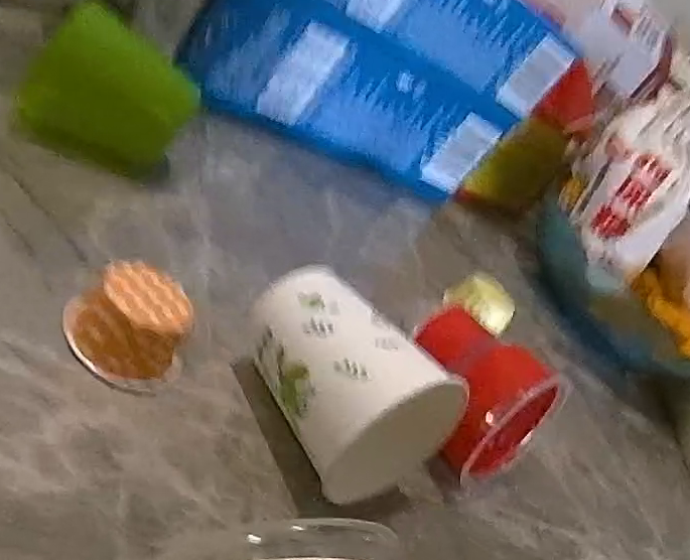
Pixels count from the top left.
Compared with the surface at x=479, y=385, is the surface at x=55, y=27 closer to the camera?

No.

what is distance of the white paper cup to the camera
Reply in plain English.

It's about 0.278 m away.

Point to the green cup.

x=105, y=85

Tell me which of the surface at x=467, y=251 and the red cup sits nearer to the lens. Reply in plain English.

The red cup is nearer the lens.

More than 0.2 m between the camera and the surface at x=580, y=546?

Yes.

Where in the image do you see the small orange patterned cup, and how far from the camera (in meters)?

x=130, y=321, 0.265 m

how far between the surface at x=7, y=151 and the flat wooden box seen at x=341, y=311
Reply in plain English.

I'd need a view that shows the flat wooden box, and this one doesn't.

